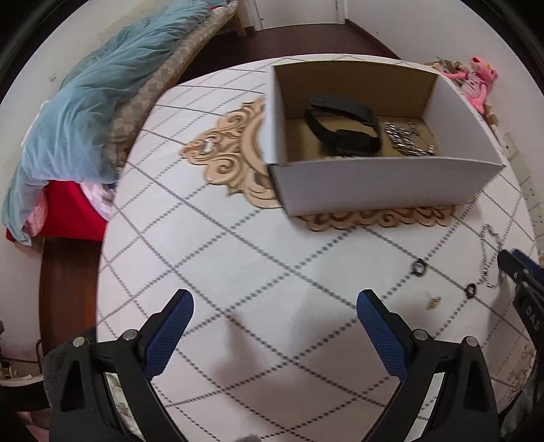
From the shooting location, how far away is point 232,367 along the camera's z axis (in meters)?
0.134

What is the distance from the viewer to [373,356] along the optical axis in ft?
0.391

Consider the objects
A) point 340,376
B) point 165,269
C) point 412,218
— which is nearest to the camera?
point 340,376

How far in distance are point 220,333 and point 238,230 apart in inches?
3.35

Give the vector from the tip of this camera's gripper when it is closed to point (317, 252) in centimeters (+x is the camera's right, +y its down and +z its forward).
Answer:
(3.3, -1.9, 2.3)

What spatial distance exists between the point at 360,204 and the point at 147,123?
344 mm

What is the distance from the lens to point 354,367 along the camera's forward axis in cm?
12.0

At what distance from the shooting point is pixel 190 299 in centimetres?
11.0

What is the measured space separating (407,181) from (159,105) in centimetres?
39.2

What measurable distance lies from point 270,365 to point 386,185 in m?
0.149

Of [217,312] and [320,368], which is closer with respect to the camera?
[320,368]

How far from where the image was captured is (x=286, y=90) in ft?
0.544

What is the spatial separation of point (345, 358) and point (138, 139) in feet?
1.245

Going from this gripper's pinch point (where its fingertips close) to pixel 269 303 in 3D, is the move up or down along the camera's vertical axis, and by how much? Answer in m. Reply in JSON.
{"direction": "down", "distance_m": 0.018}

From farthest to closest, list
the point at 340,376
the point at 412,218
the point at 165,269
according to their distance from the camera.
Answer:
1. the point at 165,269
2. the point at 412,218
3. the point at 340,376

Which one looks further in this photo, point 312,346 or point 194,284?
point 194,284

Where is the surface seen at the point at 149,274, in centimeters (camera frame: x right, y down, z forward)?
(-12.1, 4.2, 17.4)

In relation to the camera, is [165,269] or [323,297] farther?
[165,269]

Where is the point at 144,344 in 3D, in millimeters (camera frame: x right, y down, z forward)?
(-50, 44, 61)

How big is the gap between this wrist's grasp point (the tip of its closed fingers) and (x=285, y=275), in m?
0.023

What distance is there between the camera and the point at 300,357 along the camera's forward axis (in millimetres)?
130

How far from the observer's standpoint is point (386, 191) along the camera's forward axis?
126mm

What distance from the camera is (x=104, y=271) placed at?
186 mm

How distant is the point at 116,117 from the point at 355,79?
1.535ft

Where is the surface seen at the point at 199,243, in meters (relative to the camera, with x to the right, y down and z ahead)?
(-0.065, 0.010, 0.174)

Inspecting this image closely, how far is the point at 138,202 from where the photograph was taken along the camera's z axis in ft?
0.682

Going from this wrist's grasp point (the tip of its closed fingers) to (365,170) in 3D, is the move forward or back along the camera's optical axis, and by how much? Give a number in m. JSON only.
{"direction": "back", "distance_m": 0.029}
